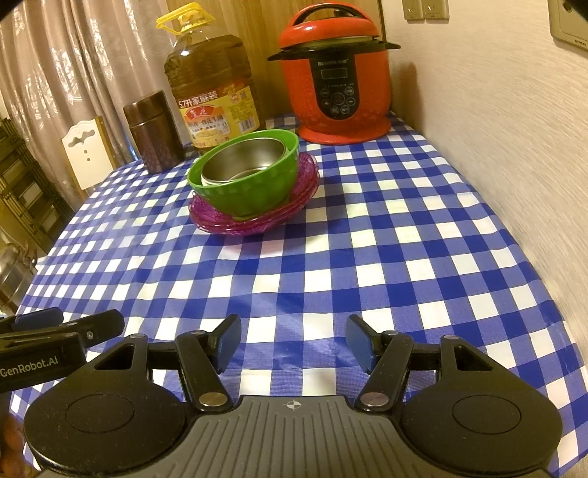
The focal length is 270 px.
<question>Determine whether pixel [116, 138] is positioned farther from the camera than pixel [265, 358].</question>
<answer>yes</answer>
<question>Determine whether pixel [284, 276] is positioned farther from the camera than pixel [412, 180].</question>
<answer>no</answer>
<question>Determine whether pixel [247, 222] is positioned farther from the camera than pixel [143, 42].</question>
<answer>no</answer>
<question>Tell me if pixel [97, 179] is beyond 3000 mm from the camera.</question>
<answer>no</answer>
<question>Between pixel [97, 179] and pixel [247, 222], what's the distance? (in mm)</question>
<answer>about 1546 mm</answer>
